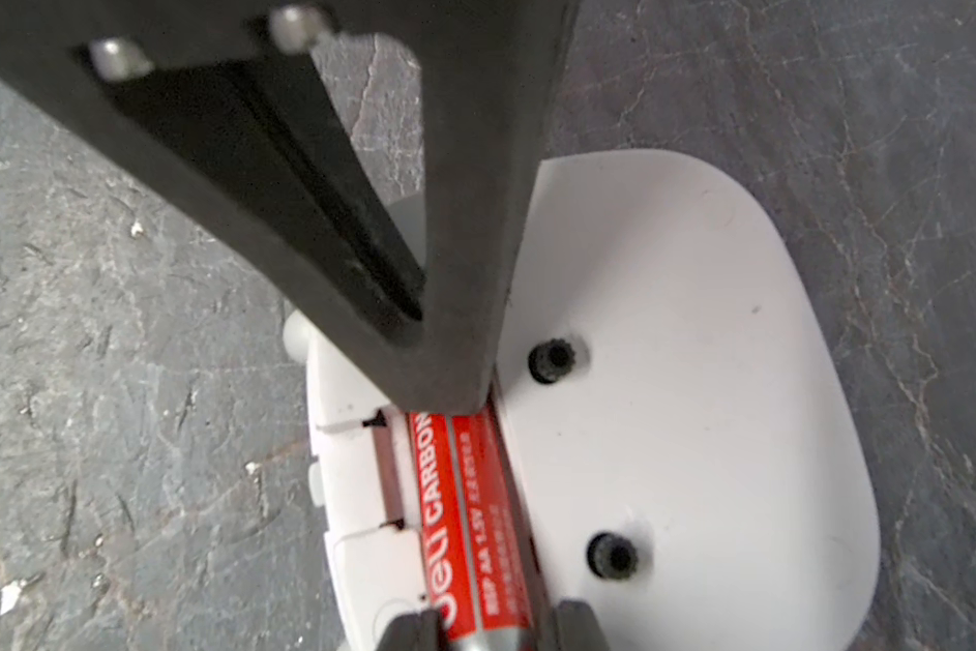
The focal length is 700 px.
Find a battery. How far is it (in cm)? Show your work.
Location: (473, 563)
Edges: (425, 572), (522, 558)
Span in the image = √((522 - 425)² + (572 - 558)²) = 98 px
True span ≈ 1.5 cm
Depth = focal length · true span / span in the image = 700 · 1.5 / 98 = 10.7 cm
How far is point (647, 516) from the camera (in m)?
0.12
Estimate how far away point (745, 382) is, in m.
0.13
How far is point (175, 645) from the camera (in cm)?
13.3
